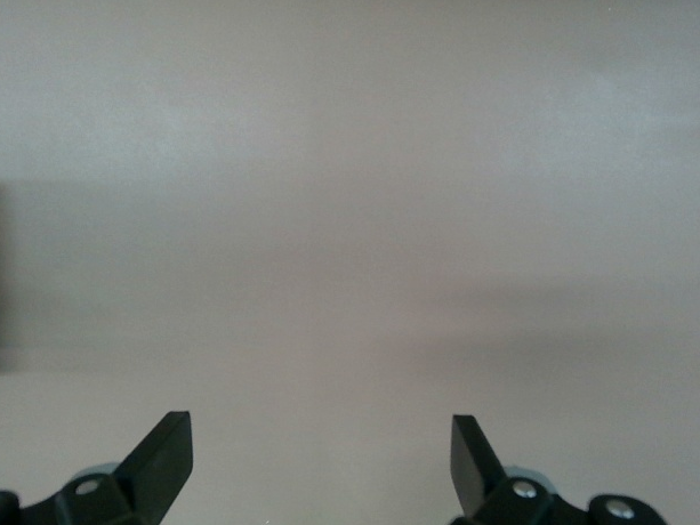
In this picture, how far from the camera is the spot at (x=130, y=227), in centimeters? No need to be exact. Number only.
57
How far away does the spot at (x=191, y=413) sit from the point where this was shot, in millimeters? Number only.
608
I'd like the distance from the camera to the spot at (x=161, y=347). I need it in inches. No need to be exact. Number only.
23
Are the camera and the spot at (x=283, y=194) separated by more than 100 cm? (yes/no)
No
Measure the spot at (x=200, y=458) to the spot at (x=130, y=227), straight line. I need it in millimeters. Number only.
332
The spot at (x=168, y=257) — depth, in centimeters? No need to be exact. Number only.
57
